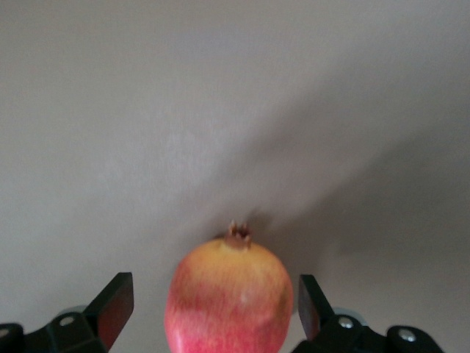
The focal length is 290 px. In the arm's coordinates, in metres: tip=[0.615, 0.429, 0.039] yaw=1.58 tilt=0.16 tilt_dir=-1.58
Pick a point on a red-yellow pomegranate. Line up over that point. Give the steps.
Red-yellow pomegranate: pixel (229, 303)
Going straight down, the gripper lands at: (218, 281)
Error right in the picture: about 0.011 m
Error up in the picture: about 0.002 m
Picture right, in the arm's axes = (cos(yaw), sin(yaw)) = (cos(1.58), sin(1.58)) = (-0.009, 1.000)
Picture up, in the arm's axes = (-sin(yaw), cos(yaw)) = (-1.000, -0.009)
Move = error right * picture right + error up * picture up = 0.011 * (-0.009, 1.000) + 0.002 * (-1.000, -0.009) = (-0.002, 0.011) m
Target = tip + move = (0.615, 0.429) + (-0.002, 0.011) = (0.613, 0.440) m
Distance to move = sqrt((-0.002)^2 + 0.011^2) = 0.011 m
Lined up to begin with (within 0.02 m)? 0.011 < 0.02, so yes
